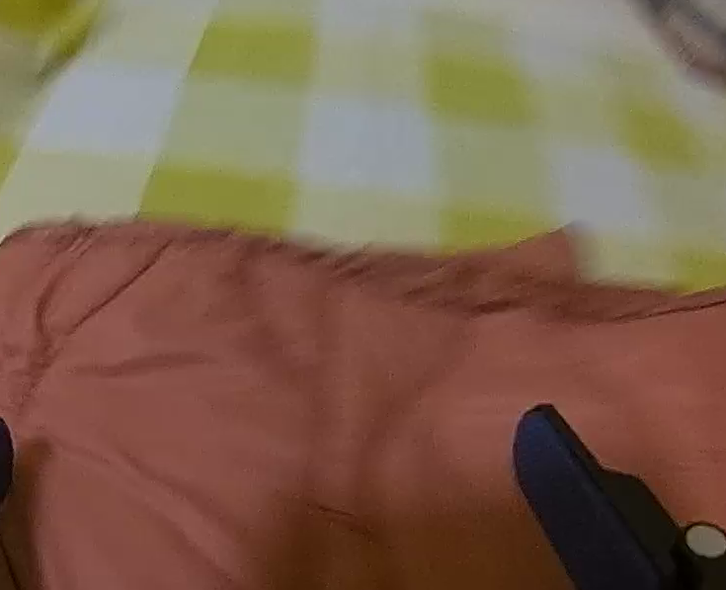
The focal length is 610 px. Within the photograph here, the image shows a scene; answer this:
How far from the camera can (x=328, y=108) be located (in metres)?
0.260

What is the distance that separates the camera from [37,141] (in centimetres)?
21.6

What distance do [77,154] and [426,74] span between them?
0.562 ft

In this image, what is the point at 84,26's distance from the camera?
0.259 meters

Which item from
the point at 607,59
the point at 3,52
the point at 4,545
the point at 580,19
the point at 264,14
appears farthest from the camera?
the point at 580,19

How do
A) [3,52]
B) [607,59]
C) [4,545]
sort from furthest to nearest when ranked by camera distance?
[607,59] → [3,52] → [4,545]

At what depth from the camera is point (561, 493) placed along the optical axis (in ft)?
0.331

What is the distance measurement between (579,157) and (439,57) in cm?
8.9

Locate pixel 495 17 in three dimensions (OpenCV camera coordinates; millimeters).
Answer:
(87, -167, 342)

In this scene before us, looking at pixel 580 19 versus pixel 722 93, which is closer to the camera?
pixel 722 93

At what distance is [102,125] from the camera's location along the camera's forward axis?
0.229 m

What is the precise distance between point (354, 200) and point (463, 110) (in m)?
0.087

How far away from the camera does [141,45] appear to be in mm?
262

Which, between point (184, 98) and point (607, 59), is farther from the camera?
point (607, 59)

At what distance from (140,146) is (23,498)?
0.521ft

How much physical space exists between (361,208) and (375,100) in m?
0.069

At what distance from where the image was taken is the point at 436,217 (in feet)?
0.770

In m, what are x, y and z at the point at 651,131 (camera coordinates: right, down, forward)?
(0.165, -0.086, 0.308)

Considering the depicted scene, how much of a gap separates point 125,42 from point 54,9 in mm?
45

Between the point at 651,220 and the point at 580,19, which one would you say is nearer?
the point at 651,220

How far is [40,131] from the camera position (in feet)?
0.720

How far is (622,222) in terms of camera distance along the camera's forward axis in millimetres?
258

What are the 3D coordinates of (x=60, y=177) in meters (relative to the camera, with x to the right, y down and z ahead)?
(-0.114, -0.044, 0.209)
